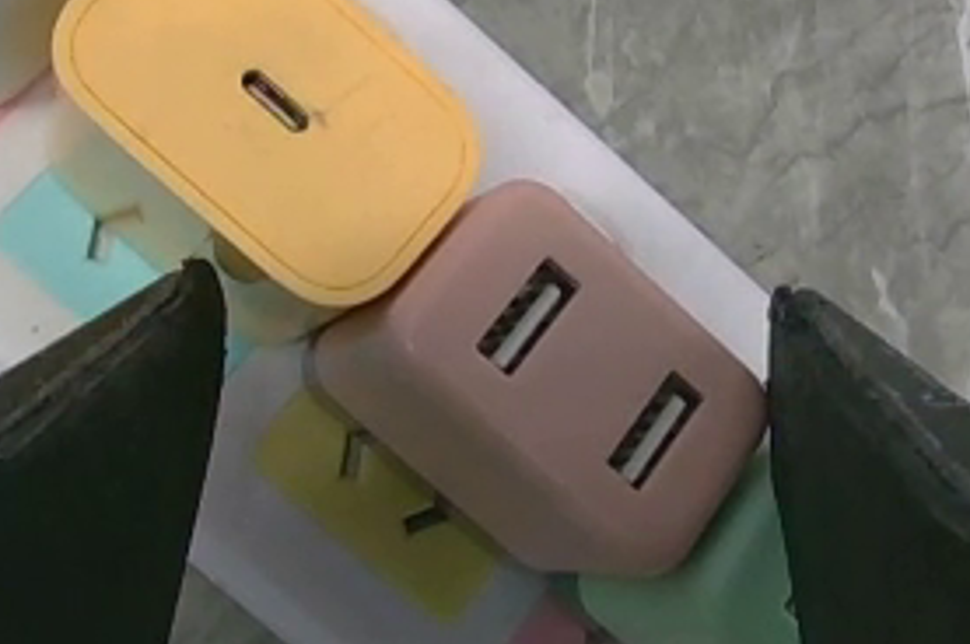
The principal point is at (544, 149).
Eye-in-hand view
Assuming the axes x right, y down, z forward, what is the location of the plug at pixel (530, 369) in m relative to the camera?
(-0.001, 0.022, 0.139)

